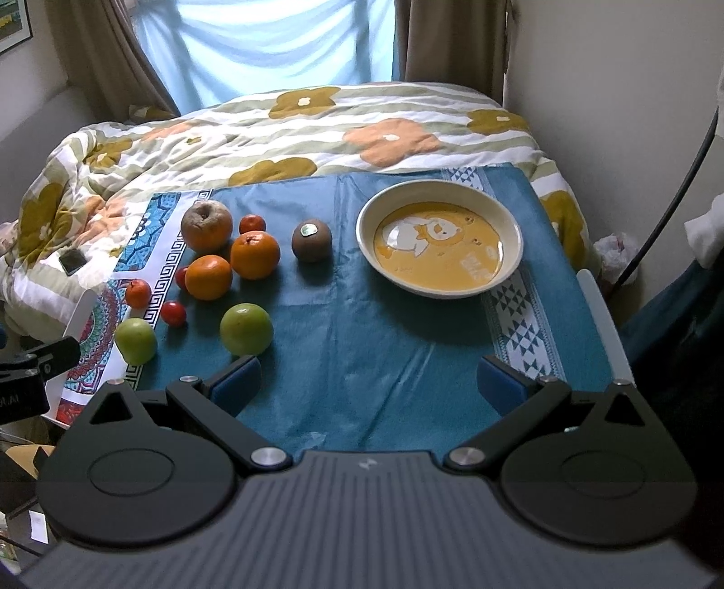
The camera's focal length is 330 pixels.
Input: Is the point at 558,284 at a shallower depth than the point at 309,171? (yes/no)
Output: yes
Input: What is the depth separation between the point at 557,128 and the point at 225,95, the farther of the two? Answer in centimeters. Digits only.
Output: 46.6
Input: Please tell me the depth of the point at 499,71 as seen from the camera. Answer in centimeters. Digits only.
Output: 126.3
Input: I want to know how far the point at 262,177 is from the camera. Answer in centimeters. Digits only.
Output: 87.4
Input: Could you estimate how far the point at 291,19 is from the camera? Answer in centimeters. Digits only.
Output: 123.2
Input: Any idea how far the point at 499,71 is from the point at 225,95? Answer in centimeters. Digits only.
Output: 137.5
